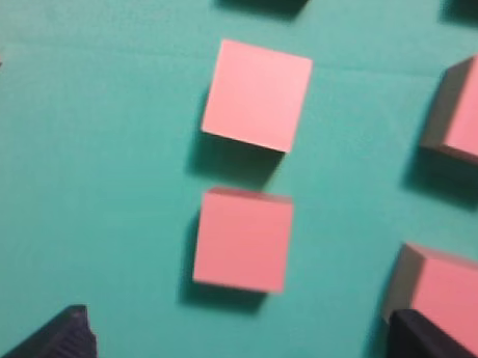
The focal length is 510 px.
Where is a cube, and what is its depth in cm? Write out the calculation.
Location: (259, 84)
Endpoints: (245, 141), (268, 50)
Size in the image = √((268 - 245)² + (141 - 50)²) = 94 px
Actual size ≈ 3.0 cm
Depth = focal length × actual size / size in the image = 510 × 3.0 / 94 = 16.3 cm
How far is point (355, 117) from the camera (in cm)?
19.0
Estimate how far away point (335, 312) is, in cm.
19.6
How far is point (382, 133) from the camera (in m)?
0.189
